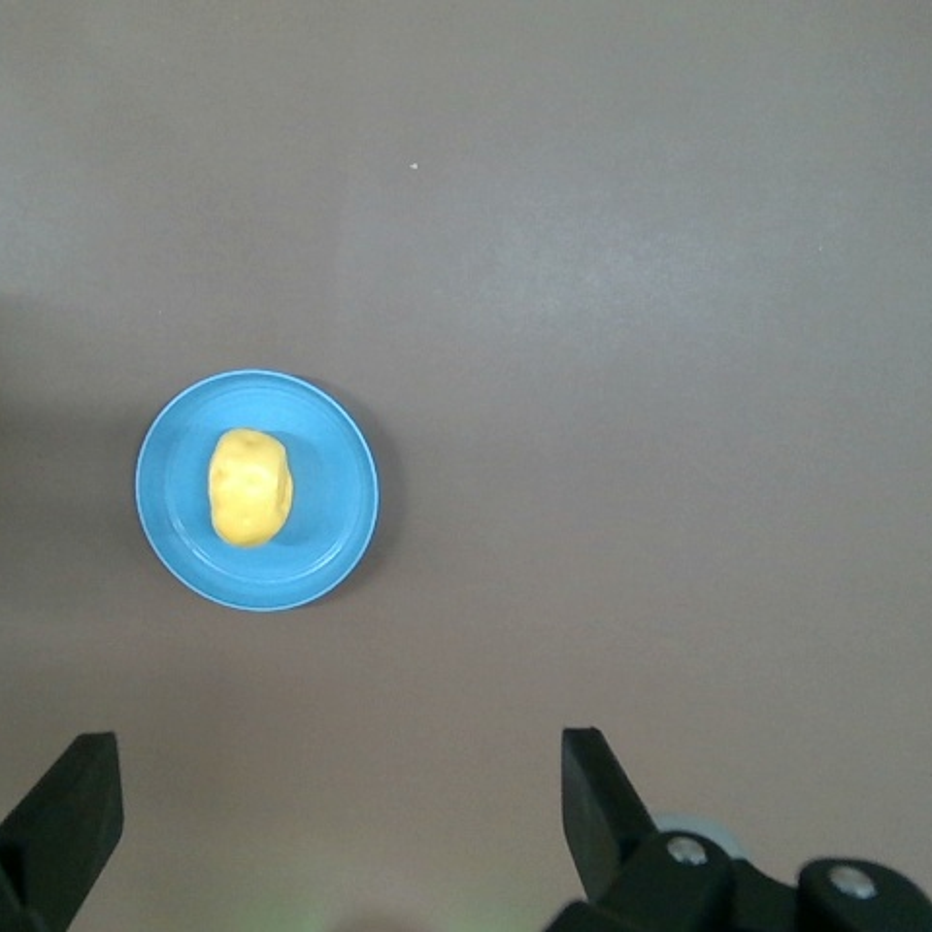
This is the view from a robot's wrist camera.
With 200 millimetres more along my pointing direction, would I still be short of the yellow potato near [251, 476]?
yes
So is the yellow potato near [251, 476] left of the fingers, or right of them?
left
